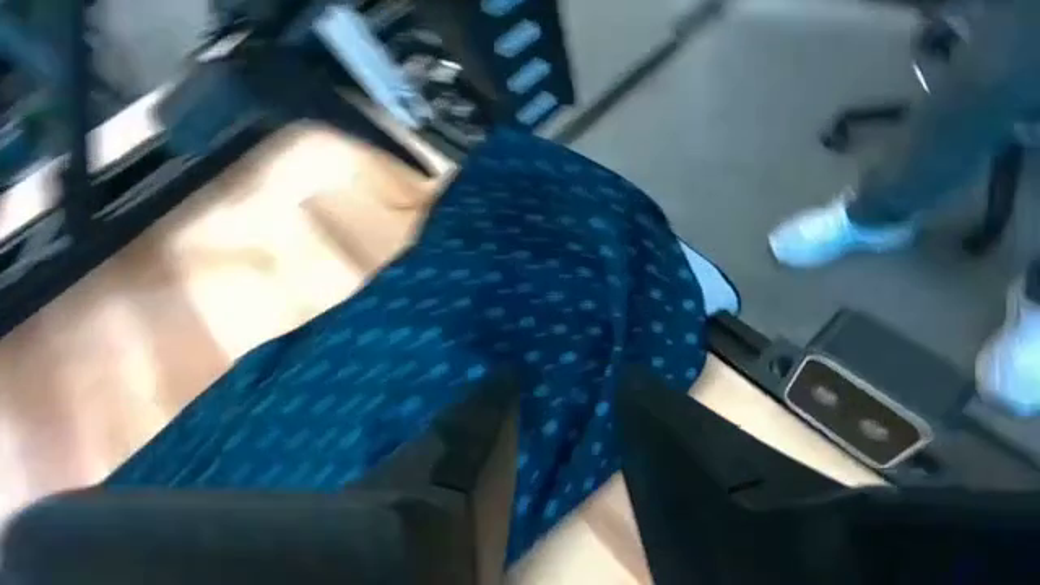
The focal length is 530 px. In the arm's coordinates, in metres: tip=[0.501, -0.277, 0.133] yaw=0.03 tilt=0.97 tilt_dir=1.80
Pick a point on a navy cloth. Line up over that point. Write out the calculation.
Navy cloth: pixel (540, 285)
Going straight down, the gripper lands at: (637, 519)
Gap right in the picture: about -0.031 m
Gap up in the picture: about 0.102 m
Picture right, in the arm's axes = (cos(yaw), sin(yaw)) = (cos(0.03), sin(0.03)) = (1.000, 0.030)
Picture up, in the arm's axes = (-sin(yaw), cos(yaw)) = (-0.030, 1.000)
Move = gap right * picture right + gap up * picture up = -0.031 * (1.000, 0.030) + 0.102 * (-0.030, 1.000) = (-0.034, 0.101) m
Goal = tip + move = (0.501, -0.277) + (-0.034, 0.101) = (0.467, -0.176) m
Length of the move = sqrt((-0.034)^2 + 0.101^2) = 0.107 m
Lined up before the move (within 0.02 m)? 0.107 >= 0.02, so no
